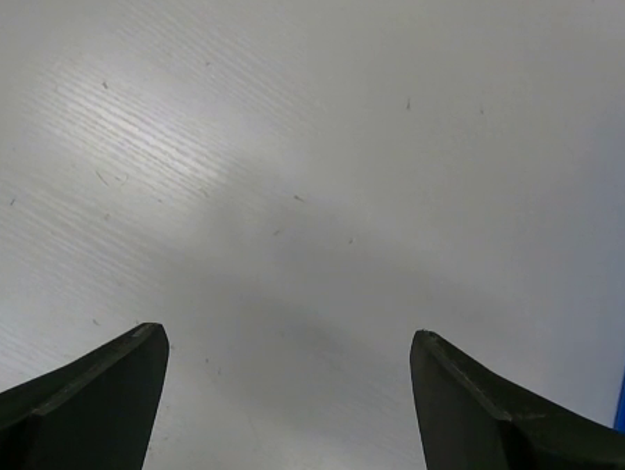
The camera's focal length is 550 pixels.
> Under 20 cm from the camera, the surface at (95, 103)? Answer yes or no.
No.
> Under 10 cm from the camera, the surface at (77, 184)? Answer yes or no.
No.
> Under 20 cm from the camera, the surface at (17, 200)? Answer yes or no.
No.
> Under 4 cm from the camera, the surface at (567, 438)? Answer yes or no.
No.
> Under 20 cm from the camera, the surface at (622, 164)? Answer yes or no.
No.
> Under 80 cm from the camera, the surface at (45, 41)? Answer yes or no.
Yes.
